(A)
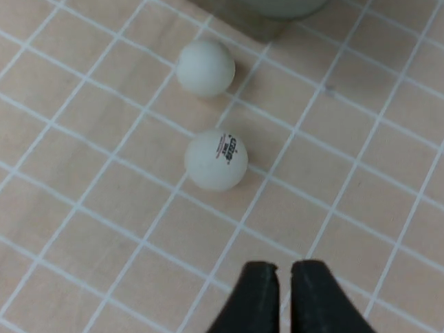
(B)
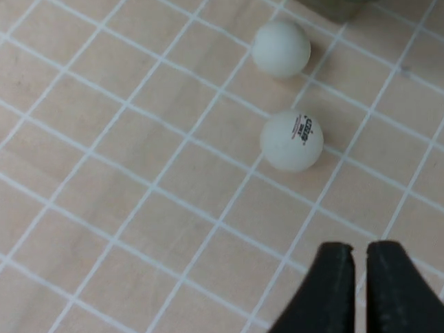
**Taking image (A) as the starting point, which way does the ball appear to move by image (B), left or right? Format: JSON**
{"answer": "right"}

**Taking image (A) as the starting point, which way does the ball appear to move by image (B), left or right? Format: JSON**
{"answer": "right"}

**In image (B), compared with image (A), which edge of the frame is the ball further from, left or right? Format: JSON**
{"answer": "left"}

